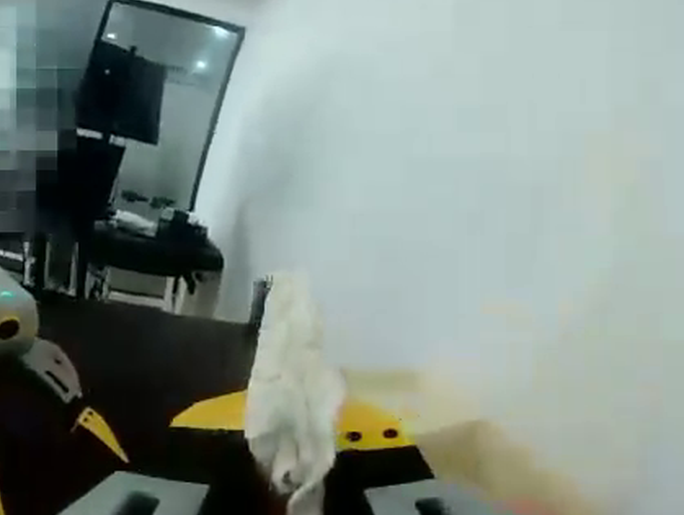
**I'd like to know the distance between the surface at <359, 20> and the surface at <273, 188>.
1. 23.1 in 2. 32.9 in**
1. 23.1 in

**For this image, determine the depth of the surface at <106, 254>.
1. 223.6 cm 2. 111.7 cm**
2. 111.7 cm

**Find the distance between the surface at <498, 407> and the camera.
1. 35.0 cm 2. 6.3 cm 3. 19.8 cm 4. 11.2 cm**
1. 35.0 cm

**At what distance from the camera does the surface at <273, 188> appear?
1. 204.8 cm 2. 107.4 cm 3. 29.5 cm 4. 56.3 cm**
2. 107.4 cm

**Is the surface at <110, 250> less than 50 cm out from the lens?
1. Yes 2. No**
2. No

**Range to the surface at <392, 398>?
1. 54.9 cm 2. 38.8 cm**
2. 38.8 cm

